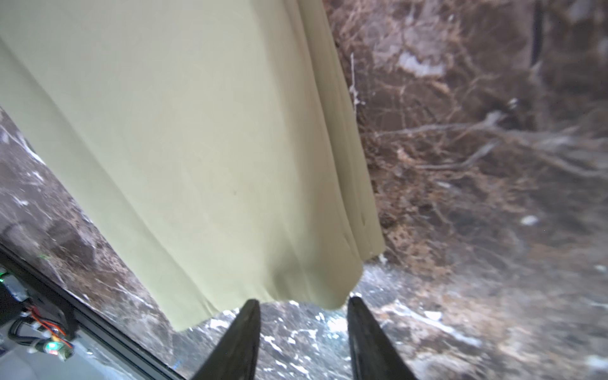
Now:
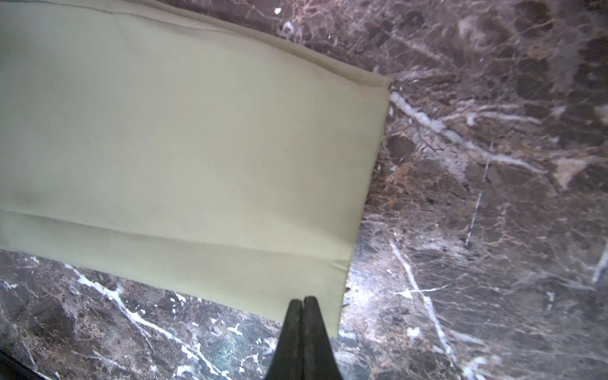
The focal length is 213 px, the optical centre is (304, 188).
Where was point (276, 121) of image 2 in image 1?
out of view
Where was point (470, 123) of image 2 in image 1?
out of view
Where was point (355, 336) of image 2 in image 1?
[481, 346]
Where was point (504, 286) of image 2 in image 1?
out of view
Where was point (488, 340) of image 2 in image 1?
out of view
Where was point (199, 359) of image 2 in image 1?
hidden
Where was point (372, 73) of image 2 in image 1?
out of view
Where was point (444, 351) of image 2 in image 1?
out of view
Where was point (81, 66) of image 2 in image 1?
out of view
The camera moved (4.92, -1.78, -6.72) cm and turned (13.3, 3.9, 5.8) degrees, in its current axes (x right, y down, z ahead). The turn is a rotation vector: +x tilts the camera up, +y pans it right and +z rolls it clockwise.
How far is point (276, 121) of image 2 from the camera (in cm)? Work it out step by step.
Same point in image 1: out of view, so can't triangulate
Estimated depth: about 14.3 cm
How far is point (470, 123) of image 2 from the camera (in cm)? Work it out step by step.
Same point in image 1: out of view, so can't triangulate
Estimated depth: about 12.2 cm
